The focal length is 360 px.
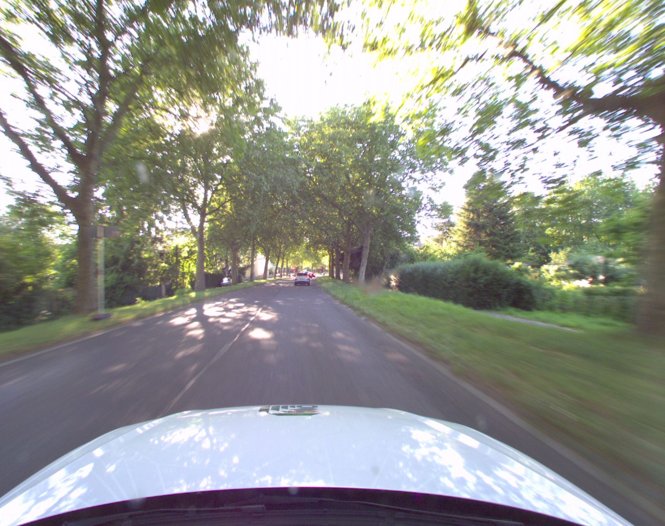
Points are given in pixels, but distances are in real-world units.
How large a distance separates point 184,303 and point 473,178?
46.2ft

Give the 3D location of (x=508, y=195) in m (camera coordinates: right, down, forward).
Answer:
(6.37, -2.45, 14.41)

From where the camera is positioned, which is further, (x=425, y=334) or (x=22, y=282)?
(x=22, y=282)

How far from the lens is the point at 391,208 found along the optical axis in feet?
106

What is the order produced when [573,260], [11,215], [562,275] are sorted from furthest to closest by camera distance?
[562,275]
[573,260]
[11,215]

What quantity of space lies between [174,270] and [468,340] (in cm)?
3390

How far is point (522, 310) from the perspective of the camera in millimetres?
21564

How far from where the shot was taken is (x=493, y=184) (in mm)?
14068

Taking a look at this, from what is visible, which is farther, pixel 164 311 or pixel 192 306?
pixel 192 306

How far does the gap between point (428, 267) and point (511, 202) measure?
1870 centimetres

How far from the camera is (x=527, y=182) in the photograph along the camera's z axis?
577 inches

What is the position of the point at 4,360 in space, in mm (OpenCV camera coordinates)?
(-5803, 1703, 5597)

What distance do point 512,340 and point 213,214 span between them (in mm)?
24962

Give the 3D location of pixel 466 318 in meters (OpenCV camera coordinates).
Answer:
(3.41, 1.45, 10.01)

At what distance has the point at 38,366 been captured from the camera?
5.27 m

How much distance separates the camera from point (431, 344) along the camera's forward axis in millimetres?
6952

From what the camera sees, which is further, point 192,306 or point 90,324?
point 192,306

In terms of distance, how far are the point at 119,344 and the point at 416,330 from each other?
6.44m

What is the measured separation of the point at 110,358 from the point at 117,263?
26372 mm

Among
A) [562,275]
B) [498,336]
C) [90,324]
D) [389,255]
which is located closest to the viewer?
[498,336]

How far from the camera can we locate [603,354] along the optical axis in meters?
5.89

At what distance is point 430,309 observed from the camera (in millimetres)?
12115

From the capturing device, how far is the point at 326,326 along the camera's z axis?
9961 millimetres
